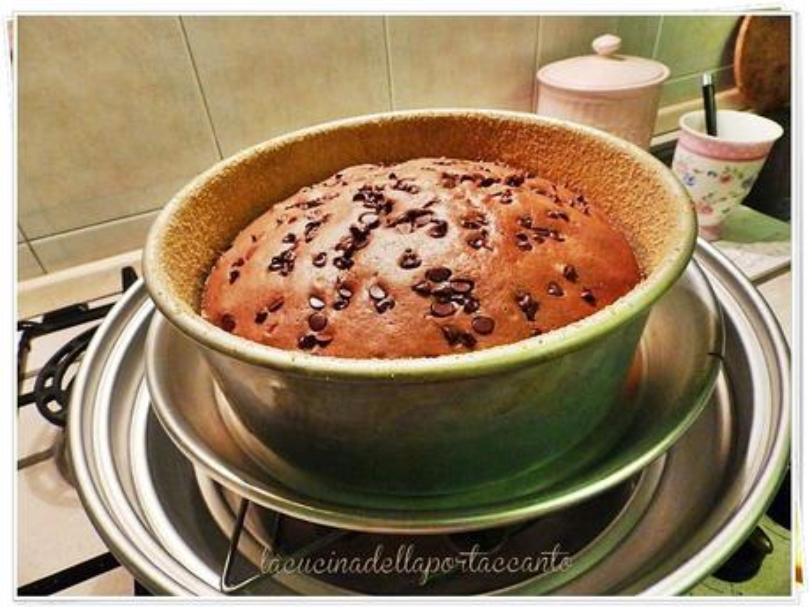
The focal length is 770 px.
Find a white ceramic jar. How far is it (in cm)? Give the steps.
Location: (604, 90)
Opposite edges: (537, 78), (659, 97)
Apparent size = sqrt((659 - 537)^2 + (97 - 78)^2) = 123 px
Real size: about 10.0 cm
Distance = focal length * real size / apparent size = 770 * 10.0 / 123 = 62.6 cm
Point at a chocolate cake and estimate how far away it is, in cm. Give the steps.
Location: (417, 262)
Opposite edges: (205, 286), (629, 247)
Apparent size = sqrt((629 - 205)^2 + (286 - 247)^2) = 426 px
Real size: about 20.5 cm
Distance = focal length * real size / apparent size = 770 * 20.5 / 426 = 37.1 cm
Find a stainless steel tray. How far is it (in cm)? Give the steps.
Location: (641, 562)
Opposite edges: (80, 477), (784, 461)
Apparent size = sqrt((784 - 80)^2 + (477 - 461)^2) = 704 px
Real size: about 34.9 cm
Distance = focal length * real size / apparent size = 770 * 34.9 / 704 = 38.2 cm
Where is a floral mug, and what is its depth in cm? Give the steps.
Location: (720, 163)
Opposite edges: (701, 235), (742, 112)
Apparent size = sqrt((742 - 701)^2 + (235 - 112)^2) = 130 px
Real size: about 9.8 cm
Distance = focal length * real size / apparent size = 770 * 9.8 / 130 = 58.0 cm
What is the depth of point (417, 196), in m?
0.393
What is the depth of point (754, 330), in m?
0.411
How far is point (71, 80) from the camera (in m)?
0.541
